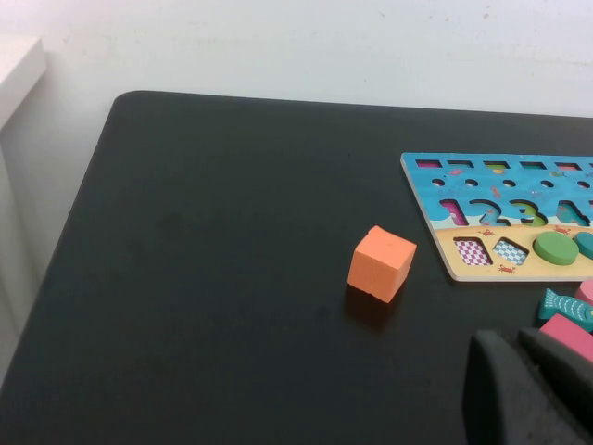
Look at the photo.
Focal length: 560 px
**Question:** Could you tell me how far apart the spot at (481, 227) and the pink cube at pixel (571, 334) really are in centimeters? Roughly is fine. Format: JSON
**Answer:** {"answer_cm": 14}

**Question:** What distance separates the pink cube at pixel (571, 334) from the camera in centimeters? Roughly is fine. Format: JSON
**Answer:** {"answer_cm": 34}

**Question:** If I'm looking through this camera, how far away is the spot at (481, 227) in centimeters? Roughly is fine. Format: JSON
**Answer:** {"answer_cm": 47}

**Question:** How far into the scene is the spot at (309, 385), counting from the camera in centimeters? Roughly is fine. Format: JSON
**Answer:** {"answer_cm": 33}

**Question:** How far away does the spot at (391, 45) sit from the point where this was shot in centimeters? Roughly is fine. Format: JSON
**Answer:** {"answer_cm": 64}

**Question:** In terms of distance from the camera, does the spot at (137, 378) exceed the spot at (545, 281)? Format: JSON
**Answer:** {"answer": false}

